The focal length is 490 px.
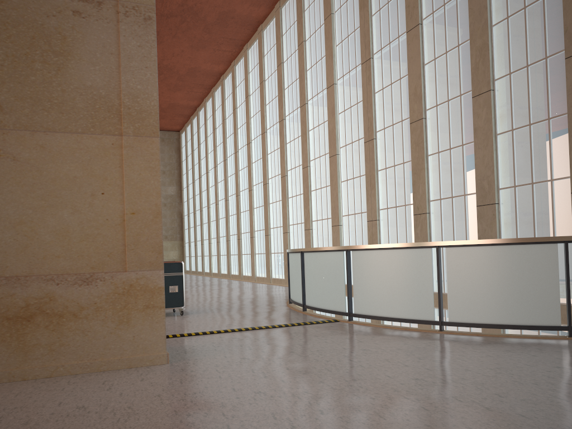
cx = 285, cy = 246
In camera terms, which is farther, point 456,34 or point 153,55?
point 456,34

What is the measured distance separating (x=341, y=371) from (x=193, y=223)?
51.0 metres

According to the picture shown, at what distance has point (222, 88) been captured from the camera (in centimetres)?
4304

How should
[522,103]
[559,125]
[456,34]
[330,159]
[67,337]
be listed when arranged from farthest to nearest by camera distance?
1. [330,159]
2. [456,34]
3. [522,103]
4. [559,125]
5. [67,337]

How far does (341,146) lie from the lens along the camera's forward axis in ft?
79.4

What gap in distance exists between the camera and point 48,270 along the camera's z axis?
710 centimetres

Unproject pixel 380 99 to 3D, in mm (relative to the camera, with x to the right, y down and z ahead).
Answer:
(4000, -6256, 21007)

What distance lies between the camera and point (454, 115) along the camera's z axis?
55.4 ft

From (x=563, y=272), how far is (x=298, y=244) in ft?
57.1

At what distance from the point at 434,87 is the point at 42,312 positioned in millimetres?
15429

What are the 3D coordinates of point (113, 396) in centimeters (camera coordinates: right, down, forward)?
(-208, 180, 594)

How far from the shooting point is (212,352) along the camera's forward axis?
8.45 m

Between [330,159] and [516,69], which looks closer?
[516,69]

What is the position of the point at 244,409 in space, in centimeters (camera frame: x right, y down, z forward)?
(-44, 173, 526)

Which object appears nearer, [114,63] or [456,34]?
[114,63]

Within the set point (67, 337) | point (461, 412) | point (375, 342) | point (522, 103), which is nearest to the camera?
point (461, 412)

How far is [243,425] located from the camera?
15.6ft

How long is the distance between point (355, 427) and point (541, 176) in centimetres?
1181

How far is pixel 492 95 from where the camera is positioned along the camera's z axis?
15203 mm

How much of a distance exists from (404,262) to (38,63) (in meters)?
7.37

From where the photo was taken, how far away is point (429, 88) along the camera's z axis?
711 inches

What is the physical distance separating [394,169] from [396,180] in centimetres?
51

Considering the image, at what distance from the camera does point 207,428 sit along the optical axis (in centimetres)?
472
